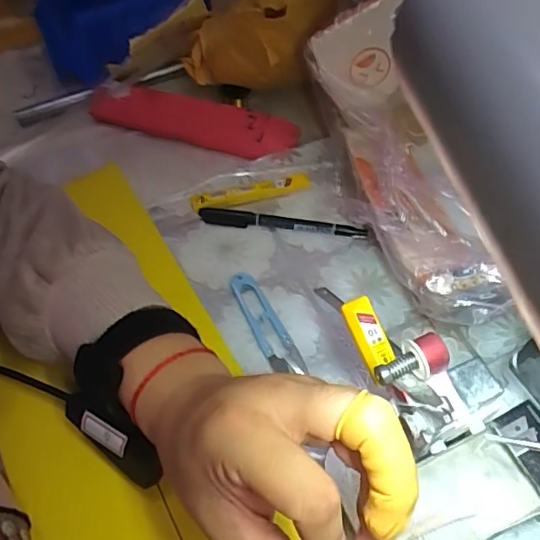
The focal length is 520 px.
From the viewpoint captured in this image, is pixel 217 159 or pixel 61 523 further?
pixel 217 159

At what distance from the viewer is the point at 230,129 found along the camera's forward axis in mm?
489

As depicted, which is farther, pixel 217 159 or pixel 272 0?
pixel 217 159

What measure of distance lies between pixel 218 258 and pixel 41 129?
0.818 feet

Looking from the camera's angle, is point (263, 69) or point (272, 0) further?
point (263, 69)

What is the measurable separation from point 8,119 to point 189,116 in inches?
7.57

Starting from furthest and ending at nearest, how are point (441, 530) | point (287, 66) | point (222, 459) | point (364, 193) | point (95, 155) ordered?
point (95, 155) > point (287, 66) > point (364, 193) > point (441, 530) > point (222, 459)

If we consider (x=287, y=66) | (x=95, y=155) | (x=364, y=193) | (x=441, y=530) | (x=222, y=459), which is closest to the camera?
(x=222, y=459)

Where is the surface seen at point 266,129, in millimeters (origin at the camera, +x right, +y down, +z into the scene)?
(-4, -129, 478)

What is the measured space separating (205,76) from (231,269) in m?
0.210

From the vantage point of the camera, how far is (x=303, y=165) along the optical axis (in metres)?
0.469

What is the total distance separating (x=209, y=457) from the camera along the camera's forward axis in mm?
195

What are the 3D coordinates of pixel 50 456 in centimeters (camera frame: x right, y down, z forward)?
(-14.3, 12.2, 34.0)

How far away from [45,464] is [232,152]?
301 mm

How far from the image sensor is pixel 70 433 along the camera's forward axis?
1.131 ft

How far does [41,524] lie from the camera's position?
317 mm

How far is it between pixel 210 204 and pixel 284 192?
0.065 metres

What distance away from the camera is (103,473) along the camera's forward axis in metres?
0.328

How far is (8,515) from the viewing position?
28.1 cm

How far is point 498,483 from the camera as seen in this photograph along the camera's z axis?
305 mm

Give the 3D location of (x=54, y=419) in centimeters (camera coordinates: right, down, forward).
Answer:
(-14.5, 10.0, 35.1)

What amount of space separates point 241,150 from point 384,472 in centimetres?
36.0

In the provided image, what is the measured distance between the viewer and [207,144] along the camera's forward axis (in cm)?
49.6
